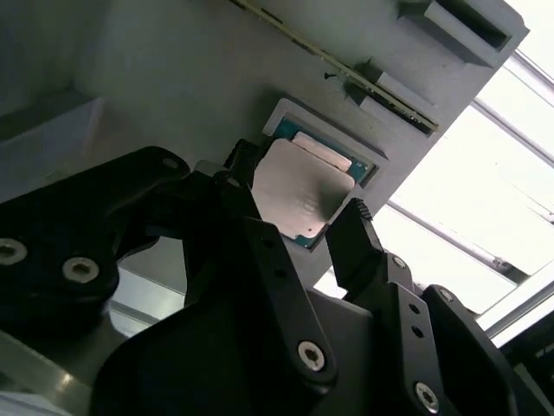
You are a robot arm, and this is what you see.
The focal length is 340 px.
**Question:** Which is the more distant of the surface at <391, 342> and the surface at <249, 211>?
**Answer:** The surface at <249, 211> is farther.

**Question:** Is the camera more than 80 mm away from the surface at <237, 64>? True or false?
**Answer:** True

**Question:** Kindly provide the distance between the surface at <249, 211> and the surface at <105, 190>.
**Answer:** I get 40 mm.

**Question:** If I'm looking through this camera, how far away is the surface at <437, 237>?
**Answer:** Looks like 195 mm.

**Question:** Out of the surface at <129, 20> and the surface at <105, 190>, which one is the farther away?
**Answer:** Looks like the surface at <129, 20>.

**Question:** Distance between the surface at <129, 20> and the surface at <391, 342> please
**Answer:** 149 mm

